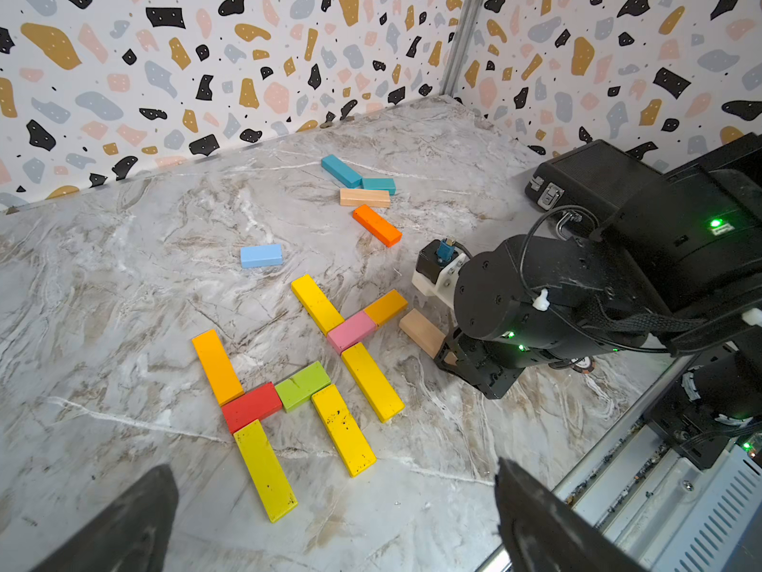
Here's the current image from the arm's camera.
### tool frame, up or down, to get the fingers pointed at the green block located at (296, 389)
down

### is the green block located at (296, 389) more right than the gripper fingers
no

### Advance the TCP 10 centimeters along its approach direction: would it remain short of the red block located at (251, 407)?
yes

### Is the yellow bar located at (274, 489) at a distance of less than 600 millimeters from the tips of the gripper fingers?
yes

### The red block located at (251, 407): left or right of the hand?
left

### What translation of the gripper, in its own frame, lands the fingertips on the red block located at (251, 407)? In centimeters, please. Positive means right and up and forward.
-9.0, -17.3, 20.2

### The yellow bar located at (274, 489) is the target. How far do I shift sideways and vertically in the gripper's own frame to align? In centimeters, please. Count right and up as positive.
-5.8, -20.9

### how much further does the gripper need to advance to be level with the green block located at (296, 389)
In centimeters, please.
22.1

